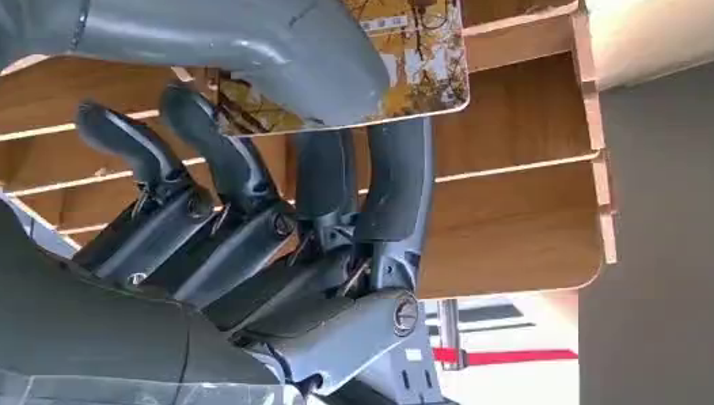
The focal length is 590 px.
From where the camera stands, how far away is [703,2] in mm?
273

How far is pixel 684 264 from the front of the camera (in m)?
0.28

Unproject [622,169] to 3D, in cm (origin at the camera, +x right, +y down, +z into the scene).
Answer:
(15.1, -1.9, 32.8)

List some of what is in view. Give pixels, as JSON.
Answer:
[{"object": "yellow card", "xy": [395, 26]}]

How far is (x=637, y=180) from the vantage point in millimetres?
318

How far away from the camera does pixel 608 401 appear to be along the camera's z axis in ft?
0.88

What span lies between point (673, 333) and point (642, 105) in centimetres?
14.2

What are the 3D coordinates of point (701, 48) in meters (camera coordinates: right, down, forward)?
(0.190, -0.085, 0.312)

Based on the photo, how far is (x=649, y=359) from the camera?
26.7 cm

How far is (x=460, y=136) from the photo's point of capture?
0.718 feet

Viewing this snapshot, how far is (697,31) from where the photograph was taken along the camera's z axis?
298 millimetres

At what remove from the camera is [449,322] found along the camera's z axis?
6.736 ft
